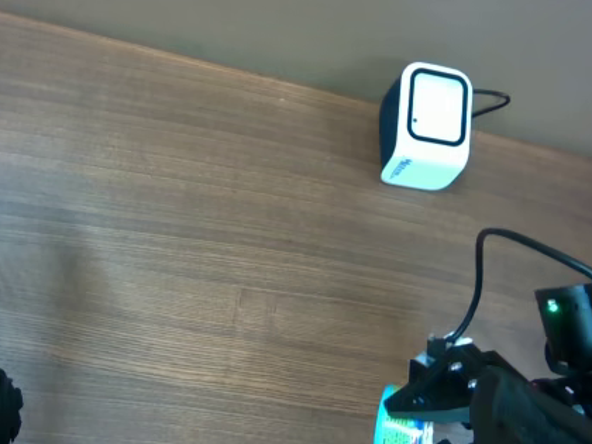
What's the z-distance of the can at pixel (399,434) from the camera, in centimeters?
33
What's the z-distance of the spot at pixel (437,413) from the camera, in centimeters?
32
What's the z-distance of the spot at pixel (231,385) from the camera, in centimeters?
41
What's the z-distance of the spot at pixel (388,3) from the camera, in centimeters?
50
What's the z-distance of the spot at pixel (295,364) from the camera, in centimeters?
44
